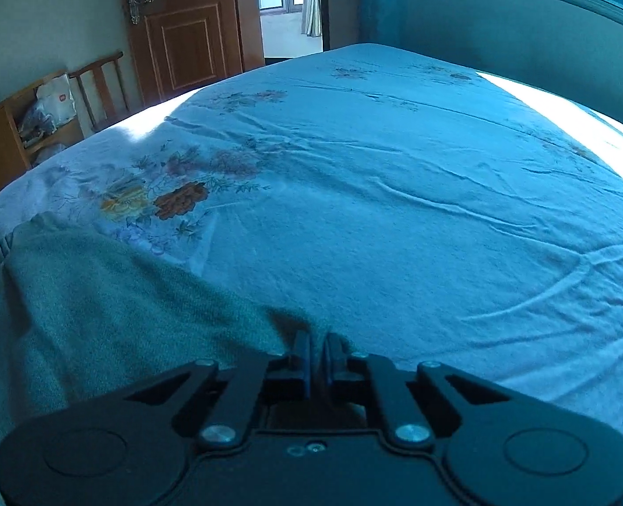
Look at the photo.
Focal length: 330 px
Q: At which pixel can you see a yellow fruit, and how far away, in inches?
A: I can't see the yellow fruit here.
